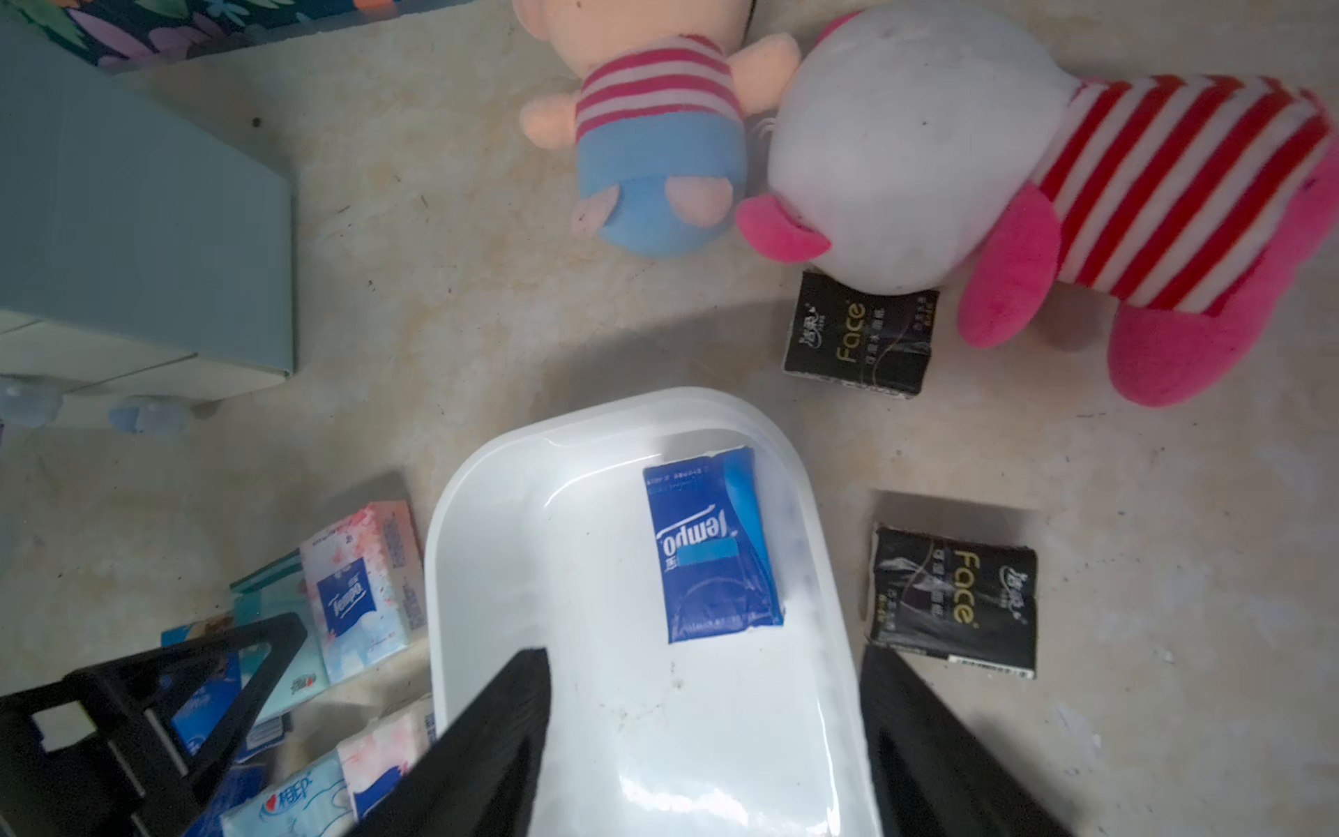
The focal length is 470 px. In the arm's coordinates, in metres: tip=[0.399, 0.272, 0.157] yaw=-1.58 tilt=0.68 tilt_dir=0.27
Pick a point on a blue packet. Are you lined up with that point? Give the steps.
Blue packet: pixel (718, 579)
Spot straight below the gripper: (742, 588)
Gap right in the image ~ -0.010 m
Gap up in the image ~ 0.003 m
Image right, in the arm's axes = (cos(yaw), sin(yaw)) = (cos(-1.58), sin(-1.58)) = (-0.009, -1.000)
Image up, in the arm's axes = (-sin(yaw), cos(yaw)) = (1.000, -0.009)
Move = gap right * image right + gap up * image up = -0.010 * (-0.009, -1.000) + 0.003 * (1.000, -0.009) = (0.003, 0.010) m
Target = tip + move = (0.399, 0.272) + (0.003, 0.010) = (0.402, 0.282) m
Length of the move = sqrt(0.003**2 + 0.010**2) = 0.010 m
Lined up (within 0.02 m)? 0.010 < 0.02, so yes
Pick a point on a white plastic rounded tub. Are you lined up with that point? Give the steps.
White plastic rounded tub: pixel (704, 736)
Spot straight below the gripper: (742, 588)
Gap right in the image ~ -0.024 m
Gap up in the image ~ -0.070 m
Image right, in the arm's axes = (cos(yaw), sin(yaw)) = (cos(-1.58), sin(-1.58)) = (-0.009, -1.000)
Image up, in the arm's axes = (-sin(yaw), cos(yaw)) = (1.000, -0.009)
Move = gap right * image right + gap up * image up = -0.024 * (-0.009, -1.000) + (-0.070) * (1.000, -0.009) = (-0.070, 0.025) m
Target = tip + move = (0.399, 0.272) + (-0.070, 0.025) = (0.329, 0.297) m
Length of the move = sqrt((-0.070)**2 + 0.025**2) = 0.074 m
Lined up (within 0.02 m)? 0.074 >= 0.02, so no
